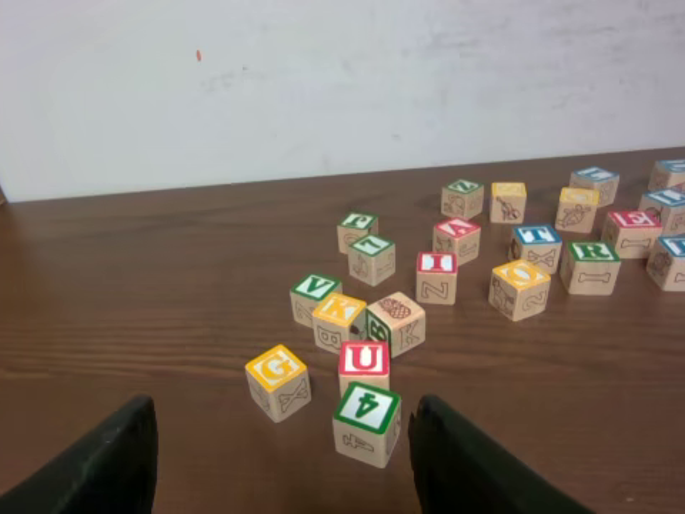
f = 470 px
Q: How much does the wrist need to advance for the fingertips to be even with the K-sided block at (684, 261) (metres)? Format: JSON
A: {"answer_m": 0.222}
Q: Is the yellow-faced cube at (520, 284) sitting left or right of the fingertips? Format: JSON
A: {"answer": "right"}
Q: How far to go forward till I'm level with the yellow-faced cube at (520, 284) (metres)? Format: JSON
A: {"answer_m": 0.215}
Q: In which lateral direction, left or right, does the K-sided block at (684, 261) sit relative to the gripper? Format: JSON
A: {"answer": "right"}
